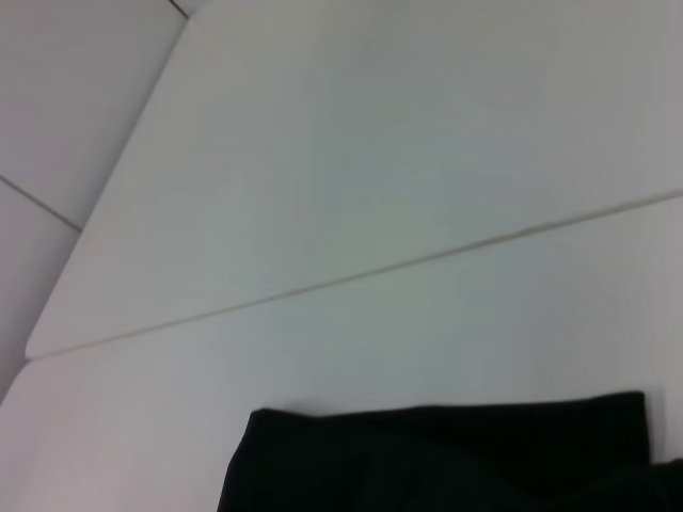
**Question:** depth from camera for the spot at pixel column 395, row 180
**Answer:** about 44.9 cm

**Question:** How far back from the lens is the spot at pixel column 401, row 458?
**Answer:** about 30.7 cm

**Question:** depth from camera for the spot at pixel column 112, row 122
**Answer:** about 87.5 cm

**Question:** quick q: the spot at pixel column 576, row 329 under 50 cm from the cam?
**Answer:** yes

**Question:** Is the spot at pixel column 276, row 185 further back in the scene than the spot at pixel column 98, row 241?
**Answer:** no

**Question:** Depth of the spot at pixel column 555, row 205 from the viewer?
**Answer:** about 34.6 cm

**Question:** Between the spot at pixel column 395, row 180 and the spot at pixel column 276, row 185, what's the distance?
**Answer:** about 13.9 cm

